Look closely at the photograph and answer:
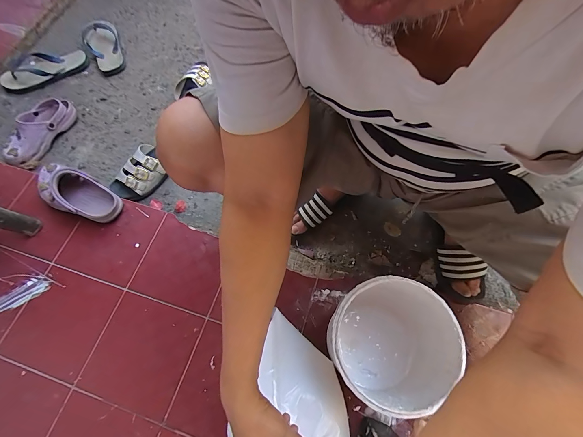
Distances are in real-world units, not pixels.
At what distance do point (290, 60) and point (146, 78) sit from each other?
917 mm

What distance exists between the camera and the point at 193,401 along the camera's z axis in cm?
54.0

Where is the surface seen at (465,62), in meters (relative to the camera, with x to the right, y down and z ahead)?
(0.112, -0.100, 0.180)

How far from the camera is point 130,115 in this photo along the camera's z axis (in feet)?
2.933

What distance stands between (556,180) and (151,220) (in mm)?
763

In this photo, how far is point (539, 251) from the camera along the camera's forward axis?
1.076ft

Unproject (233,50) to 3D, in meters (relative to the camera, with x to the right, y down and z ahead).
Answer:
(-0.050, -0.146, 0.247)

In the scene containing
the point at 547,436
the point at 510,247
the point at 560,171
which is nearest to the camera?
the point at 547,436

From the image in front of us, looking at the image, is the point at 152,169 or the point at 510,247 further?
the point at 152,169

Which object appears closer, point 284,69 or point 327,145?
point 284,69

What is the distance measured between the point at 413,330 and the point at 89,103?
1.143 m

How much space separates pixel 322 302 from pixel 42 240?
0.696m

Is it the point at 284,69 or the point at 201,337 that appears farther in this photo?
the point at 201,337

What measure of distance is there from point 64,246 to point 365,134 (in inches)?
29.39

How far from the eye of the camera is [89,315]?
0.621 m

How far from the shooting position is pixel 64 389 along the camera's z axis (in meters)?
0.567

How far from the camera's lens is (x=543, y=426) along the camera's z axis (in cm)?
19.0

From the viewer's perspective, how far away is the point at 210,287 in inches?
24.53

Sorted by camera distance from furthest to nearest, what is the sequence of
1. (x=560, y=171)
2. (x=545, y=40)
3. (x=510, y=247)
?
(x=510, y=247)
(x=560, y=171)
(x=545, y=40)

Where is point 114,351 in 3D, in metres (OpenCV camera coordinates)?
(-0.372, 0.282, 0.584)

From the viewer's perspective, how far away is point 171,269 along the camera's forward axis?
644mm

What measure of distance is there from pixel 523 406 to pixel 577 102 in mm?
211

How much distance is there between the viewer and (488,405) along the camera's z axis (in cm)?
21.5
